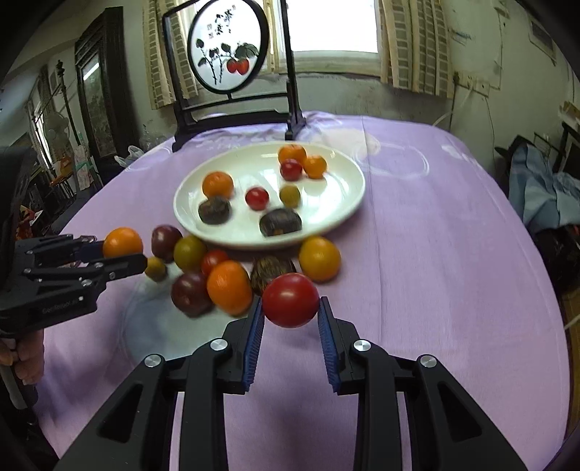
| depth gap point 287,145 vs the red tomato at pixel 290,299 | 0.226 metres |
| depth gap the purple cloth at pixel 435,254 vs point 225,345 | 0.129 metres |
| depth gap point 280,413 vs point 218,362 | 0.055 metres |
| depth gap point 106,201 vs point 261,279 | 0.184 metres |
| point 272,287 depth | 0.115 metres |
